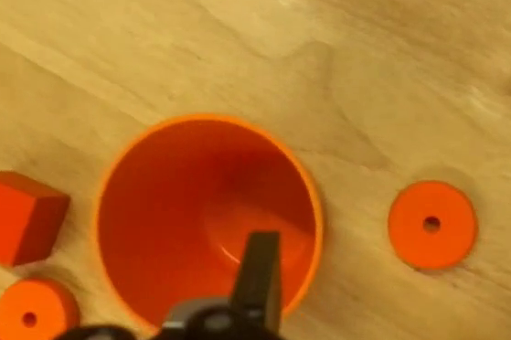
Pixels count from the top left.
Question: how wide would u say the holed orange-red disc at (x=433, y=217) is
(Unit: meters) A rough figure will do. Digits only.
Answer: 0.04

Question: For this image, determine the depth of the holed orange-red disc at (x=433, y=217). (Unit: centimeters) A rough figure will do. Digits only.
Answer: 28

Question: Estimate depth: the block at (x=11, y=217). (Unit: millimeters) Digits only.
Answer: 286

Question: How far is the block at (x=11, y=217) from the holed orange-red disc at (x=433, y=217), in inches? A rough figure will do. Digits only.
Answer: 7

